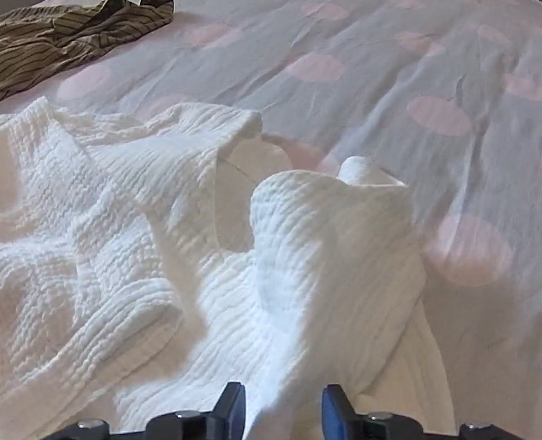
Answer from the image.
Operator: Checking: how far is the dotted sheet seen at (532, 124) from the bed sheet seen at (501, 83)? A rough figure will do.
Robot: 10 centimetres.
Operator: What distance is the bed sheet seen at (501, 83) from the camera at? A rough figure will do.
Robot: 52 centimetres.
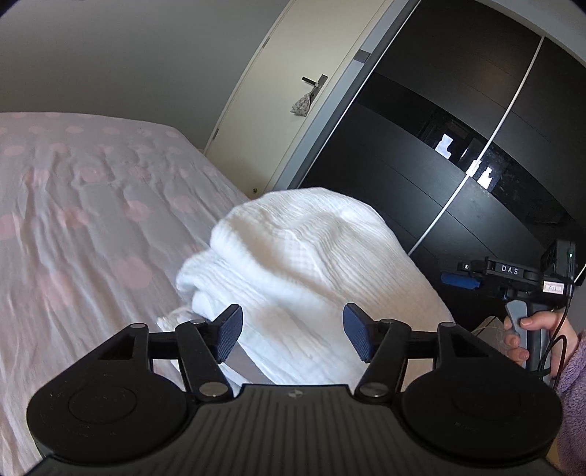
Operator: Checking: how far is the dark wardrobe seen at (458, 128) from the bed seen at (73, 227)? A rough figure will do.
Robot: 168 centimetres.
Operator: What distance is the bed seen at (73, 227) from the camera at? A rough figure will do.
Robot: 37 centimetres.
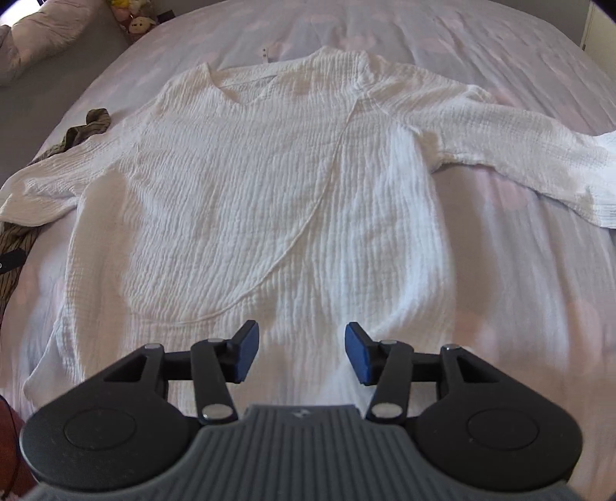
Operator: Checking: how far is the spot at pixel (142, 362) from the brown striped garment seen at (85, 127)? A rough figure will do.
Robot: 58 centimetres.
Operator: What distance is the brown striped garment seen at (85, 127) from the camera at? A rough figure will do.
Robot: 40 centimetres.
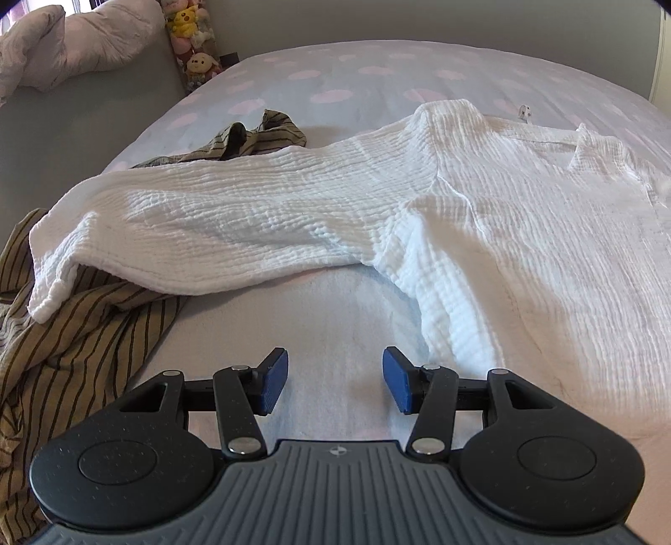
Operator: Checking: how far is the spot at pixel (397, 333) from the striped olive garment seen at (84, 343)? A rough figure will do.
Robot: 22 centimetres.
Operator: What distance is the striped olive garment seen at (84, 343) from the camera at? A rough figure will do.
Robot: 16 centimetres.
